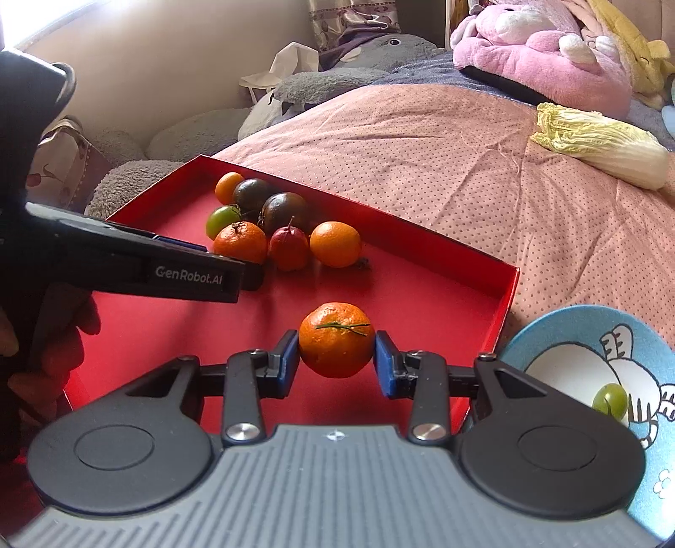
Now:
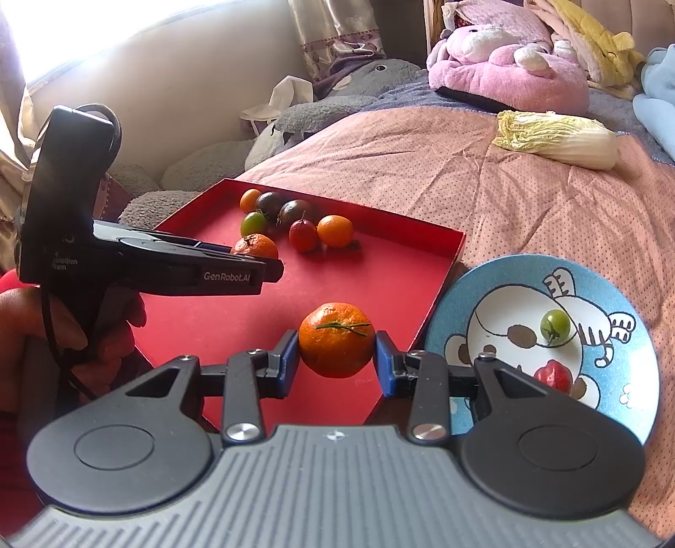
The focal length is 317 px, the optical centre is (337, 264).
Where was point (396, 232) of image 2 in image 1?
[421, 253]
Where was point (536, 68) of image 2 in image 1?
[583, 61]
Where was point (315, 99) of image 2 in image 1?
[321, 69]
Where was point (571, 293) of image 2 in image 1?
[626, 356]
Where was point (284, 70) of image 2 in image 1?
[290, 37]
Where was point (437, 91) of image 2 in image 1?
[462, 70]
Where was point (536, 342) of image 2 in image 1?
hidden
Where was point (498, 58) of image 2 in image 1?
[538, 43]
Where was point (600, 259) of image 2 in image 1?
[654, 310]
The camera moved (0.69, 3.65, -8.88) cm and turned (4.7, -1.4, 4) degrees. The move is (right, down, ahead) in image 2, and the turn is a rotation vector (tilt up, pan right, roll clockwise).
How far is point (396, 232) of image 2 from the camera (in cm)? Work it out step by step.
In image 1: (421, 253)
Lens distortion: small
Corrected for the turn = (421, 253) rotated by (-4.7, 1.4, -4) degrees = (429, 273)
Shift in y = 273 − 232 = 41 px
Pixels from centre = 273 − 264 = 9 px
Depth = (focal length × move down − pixels from centre × move ahead) ÷ shift = (317 × 3.65 − 9 × (-8.88)) ÷ 41 = (1157.05 − (-79.92)) ÷ 41 = 1236.97 ÷ 41 = 30.2 cm
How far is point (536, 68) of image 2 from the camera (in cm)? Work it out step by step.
In image 1: (583, 61)
Lens distortion: too large to triangulate
Depth by eye ≈ 39.1 cm
